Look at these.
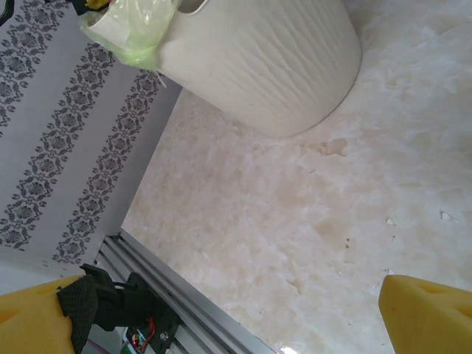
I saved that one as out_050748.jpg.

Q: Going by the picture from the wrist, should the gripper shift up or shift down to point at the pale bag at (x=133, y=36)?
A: up
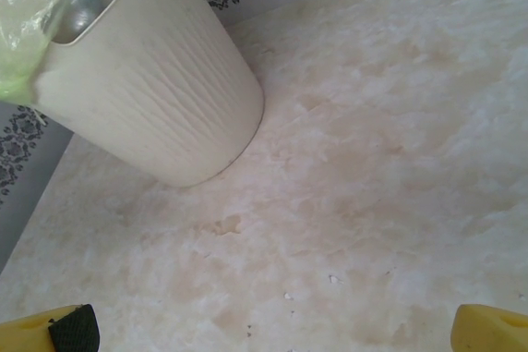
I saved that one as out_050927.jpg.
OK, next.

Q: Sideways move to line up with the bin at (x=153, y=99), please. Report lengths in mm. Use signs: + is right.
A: -122
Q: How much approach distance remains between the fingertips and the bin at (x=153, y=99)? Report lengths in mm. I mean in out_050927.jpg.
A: 308
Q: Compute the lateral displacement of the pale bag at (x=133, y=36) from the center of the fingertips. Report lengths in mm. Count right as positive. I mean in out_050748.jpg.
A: -98
